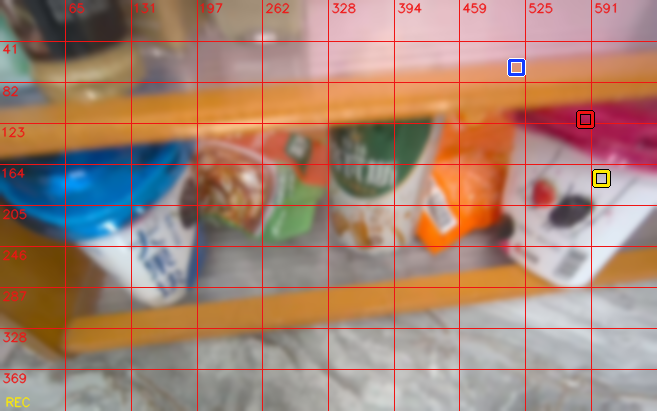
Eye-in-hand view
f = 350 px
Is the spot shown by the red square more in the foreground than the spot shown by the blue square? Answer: Nope.
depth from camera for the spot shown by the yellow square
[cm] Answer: About 17.7 cm.
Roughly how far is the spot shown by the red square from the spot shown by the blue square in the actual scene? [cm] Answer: About 5.9 cm.
